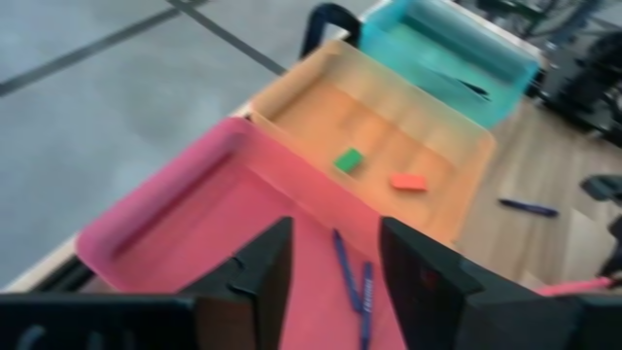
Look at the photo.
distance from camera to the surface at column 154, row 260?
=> 29.8 centimeters.
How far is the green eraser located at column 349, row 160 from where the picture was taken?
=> 39.5 centimeters.
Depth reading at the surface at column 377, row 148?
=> 42.6 centimeters.
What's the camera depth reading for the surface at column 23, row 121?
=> 129.7 centimeters.
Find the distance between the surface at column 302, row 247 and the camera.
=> 33.4 centimeters.
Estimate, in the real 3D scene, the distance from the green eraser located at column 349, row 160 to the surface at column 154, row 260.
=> 24.1 centimeters.
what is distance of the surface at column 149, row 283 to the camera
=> 28.7 centimeters.
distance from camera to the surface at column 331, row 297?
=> 31.4 centimeters.
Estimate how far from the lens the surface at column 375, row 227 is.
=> 31.3 centimeters.
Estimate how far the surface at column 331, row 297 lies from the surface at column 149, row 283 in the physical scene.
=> 17.3 centimeters.
